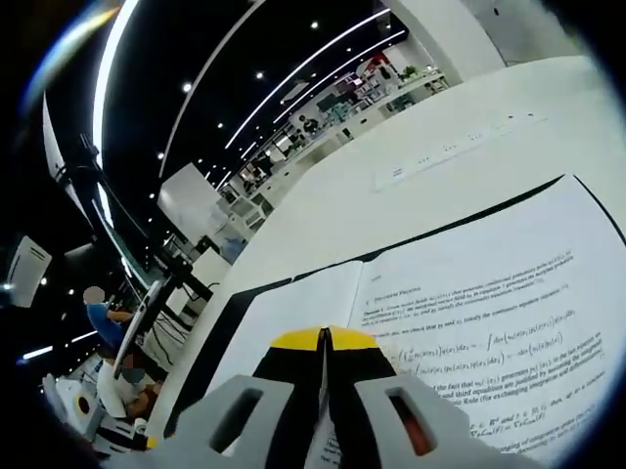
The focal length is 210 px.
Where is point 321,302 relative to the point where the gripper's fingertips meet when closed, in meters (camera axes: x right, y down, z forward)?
(-0.004, -0.008, 0.043)

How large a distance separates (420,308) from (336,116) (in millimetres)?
5720

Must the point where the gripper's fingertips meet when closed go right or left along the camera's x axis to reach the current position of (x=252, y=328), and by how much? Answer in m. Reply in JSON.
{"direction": "left", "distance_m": 0.084}

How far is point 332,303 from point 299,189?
1.957 ft

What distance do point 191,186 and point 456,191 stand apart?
4.891 m

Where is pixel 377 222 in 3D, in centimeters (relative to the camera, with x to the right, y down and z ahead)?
(6.0, -1.8, 21.5)

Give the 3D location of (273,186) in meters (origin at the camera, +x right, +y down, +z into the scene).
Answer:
(-0.624, -0.697, 2.609)

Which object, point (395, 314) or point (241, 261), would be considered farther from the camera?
point (241, 261)

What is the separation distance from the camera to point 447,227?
0.137 m

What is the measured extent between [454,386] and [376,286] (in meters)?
0.088

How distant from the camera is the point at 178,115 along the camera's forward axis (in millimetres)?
2241

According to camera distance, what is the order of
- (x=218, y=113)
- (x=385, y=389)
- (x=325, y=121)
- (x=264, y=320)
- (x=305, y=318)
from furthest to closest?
(x=325, y=121), (x=218, y=113), (x=264, y=320), (x=305, y=318), (x=385, y=389)

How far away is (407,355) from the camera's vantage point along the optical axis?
8.5cm

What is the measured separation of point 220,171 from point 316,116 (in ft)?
9.914

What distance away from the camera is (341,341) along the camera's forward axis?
0.287 feet

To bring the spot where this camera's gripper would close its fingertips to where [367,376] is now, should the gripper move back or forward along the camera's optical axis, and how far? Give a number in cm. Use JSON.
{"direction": "back", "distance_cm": 6.3}

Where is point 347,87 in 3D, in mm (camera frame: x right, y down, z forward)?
(607, -3441, 3743)

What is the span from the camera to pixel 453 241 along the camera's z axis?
0.115 metres

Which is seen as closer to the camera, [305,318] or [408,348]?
[408,348]

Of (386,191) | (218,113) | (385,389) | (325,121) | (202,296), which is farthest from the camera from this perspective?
(325,121)

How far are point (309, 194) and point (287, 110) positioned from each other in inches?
226.36

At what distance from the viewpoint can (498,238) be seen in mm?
89

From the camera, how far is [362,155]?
0.479 metres

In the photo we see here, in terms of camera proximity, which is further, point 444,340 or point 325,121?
point 325,121

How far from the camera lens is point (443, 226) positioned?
0.141 m

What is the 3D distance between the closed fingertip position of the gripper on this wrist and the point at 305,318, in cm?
4.6

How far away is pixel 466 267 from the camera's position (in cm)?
9.6
